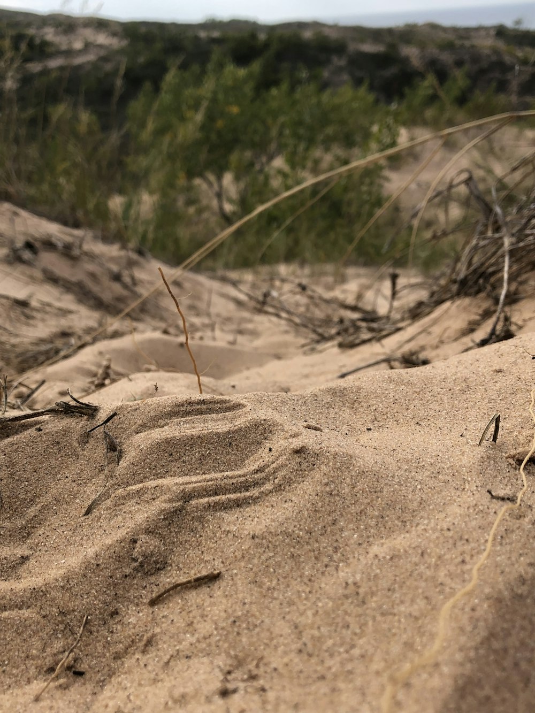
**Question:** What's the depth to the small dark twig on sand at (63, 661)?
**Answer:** 27.1 centimeters.

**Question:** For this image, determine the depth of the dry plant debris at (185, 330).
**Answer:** 31.5 centimeters.

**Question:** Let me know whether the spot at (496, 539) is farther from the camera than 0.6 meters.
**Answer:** No.

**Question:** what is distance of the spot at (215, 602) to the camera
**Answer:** 27.3 centimeters.

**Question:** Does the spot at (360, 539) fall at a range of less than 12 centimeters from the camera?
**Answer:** No.

